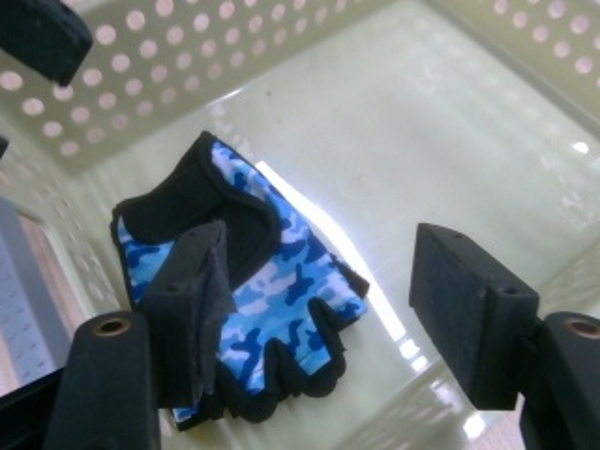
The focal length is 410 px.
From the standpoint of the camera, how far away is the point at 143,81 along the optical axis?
20.9cm

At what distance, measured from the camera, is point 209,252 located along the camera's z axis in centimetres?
8.6

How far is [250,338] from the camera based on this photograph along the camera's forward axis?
16.9 cm

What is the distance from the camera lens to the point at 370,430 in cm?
16.8

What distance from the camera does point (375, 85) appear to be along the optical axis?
0.817ft

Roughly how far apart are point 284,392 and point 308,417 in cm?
1.9

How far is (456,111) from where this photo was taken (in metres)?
0.240

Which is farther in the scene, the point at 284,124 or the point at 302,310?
the point at 284,124

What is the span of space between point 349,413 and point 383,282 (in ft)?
0.201

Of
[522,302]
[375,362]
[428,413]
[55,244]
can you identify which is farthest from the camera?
[375,362]

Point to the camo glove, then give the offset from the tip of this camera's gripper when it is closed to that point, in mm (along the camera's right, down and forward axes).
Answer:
(261, 282), offset (-20, 18, 59)

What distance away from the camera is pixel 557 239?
207mm

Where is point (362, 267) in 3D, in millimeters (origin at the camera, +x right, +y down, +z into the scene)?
(31, 21, 203)

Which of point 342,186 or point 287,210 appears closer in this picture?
point 287,210

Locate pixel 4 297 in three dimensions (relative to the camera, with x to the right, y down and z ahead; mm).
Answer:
(-87, 21, 116)

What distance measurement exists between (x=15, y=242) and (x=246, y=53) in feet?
0.533

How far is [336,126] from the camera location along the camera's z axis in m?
0.237

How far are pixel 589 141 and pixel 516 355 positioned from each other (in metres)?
0.210
